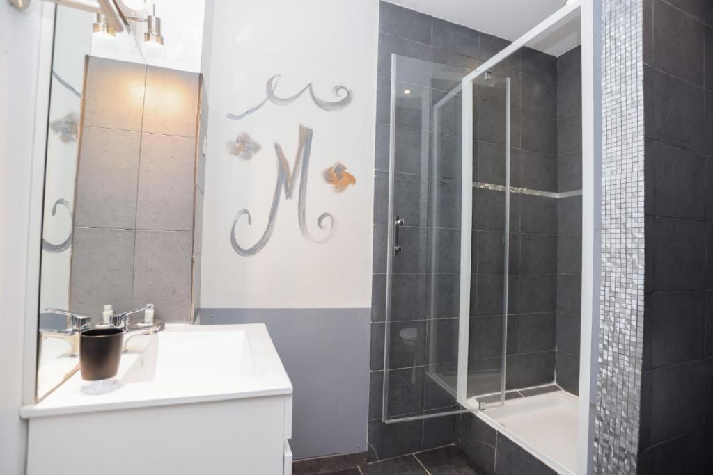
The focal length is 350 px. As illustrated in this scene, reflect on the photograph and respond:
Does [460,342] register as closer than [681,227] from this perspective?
No

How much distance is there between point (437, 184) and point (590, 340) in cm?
98

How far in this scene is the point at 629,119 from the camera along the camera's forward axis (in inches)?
47.5

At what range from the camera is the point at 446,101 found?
6.09 feet

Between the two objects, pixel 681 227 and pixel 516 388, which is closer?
pixel 681 227

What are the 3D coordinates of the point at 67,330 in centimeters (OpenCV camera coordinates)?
(-74, 24, 89)

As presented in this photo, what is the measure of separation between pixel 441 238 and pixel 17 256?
165cm

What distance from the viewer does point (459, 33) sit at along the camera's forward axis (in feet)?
7.23

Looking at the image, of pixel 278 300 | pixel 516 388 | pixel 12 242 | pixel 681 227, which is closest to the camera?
pixel 12 242

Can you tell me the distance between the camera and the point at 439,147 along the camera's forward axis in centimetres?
186

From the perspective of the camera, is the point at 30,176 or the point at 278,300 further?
the point at 278,300

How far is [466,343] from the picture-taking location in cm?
194

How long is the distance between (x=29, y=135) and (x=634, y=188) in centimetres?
167

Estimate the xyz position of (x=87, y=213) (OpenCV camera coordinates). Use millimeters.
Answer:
(-849, -75, 1095)

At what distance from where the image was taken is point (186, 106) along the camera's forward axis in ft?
4.87

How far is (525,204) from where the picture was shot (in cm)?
238

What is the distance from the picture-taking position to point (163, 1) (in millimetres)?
1459

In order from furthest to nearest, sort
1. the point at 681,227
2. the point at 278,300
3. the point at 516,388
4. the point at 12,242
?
the point at 516,388
the point at 278,300
the point at 681,227
the point at 12,242

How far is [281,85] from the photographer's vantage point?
1809 mm

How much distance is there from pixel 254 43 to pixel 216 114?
424mm

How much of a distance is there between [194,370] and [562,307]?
92.0 inches

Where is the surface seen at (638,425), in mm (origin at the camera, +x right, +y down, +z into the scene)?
(914, 613, 1126)

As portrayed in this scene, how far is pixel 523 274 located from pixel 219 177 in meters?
1.99
